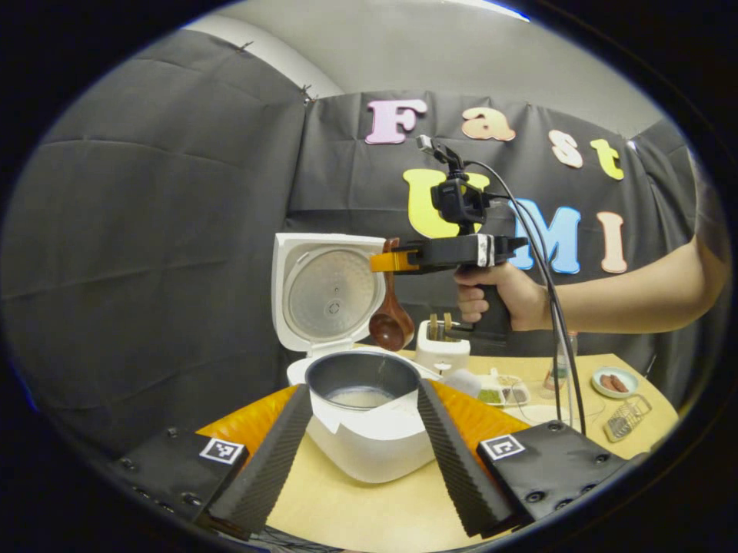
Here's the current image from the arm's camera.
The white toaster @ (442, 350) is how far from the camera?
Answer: 54.5 centimetres.
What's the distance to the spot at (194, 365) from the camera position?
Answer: 63.7 centimetres.
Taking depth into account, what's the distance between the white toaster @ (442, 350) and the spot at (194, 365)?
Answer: 80.0 centimetres.
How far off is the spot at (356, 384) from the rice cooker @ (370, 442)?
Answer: 29.1 centimetres.
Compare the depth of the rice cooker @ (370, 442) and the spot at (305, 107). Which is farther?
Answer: The spot at (305, 107).
